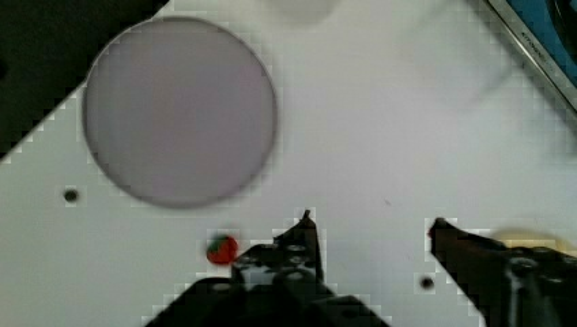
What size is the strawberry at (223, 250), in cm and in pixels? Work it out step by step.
Actual span ≈ 4.0 cm
Edges: (206, 250), (237, 250)
Span in the image = 237 − 206 = 31 px
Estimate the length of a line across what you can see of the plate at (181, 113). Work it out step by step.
Actual span ≈ 24.4 cm
Edges: (82, 112), (276, 112)
Span in the image = 276 − 82 = 194 px
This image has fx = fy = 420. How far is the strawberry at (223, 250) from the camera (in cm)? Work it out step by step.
Distance from the camera = focal length × actual span / span in the image = 420 × 4.0 / 31 = 54.2 cm
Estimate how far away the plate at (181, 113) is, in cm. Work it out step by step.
Distance from the camera = focal length × actual span / span in the image = 420 × 24.4 / 194 = 52.8 cm
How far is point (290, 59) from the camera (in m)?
0.553
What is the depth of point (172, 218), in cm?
54.4
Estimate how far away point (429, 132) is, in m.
0.552
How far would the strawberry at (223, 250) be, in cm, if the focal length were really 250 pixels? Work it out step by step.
Distance from the camera = focal length × actual span / span in the image = 250 × 4.0 / 31 = 32.3 cm
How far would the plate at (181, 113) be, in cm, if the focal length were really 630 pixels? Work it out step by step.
Distance from the camera = focal length × actual span / span in the image = 630 × 24.4 / 194 = 79.2 cm
